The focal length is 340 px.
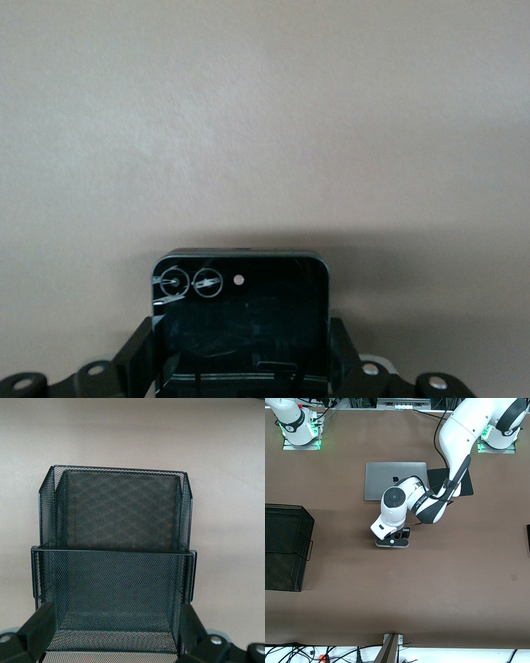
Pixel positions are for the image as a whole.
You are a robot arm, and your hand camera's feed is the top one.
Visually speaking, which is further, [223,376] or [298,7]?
[298,7]

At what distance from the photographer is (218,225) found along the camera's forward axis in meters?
0.170

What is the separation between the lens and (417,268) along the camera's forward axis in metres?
0.175

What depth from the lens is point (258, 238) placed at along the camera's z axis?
171 mm

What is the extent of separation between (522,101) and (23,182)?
0.260 m

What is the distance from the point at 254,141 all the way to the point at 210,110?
0.089ft

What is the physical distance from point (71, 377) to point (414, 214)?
0.164 m

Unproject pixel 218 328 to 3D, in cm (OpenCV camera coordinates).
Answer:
(-1.8, 5.1, 13.0)

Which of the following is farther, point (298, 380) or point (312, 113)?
point (312, 113)

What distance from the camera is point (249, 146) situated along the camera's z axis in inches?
6.71

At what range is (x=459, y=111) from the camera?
0.575 ft

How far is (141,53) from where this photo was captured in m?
0.167

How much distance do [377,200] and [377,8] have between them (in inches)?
3.89

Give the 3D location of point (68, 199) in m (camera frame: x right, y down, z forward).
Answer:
(-0.099, 0.000, 0.167)

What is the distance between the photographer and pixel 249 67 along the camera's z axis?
0.557ft

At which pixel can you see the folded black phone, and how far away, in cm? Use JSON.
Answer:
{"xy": [241, 325], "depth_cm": 13.0}

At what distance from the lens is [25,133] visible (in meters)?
0.165

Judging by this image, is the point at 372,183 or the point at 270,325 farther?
the point at 372,183
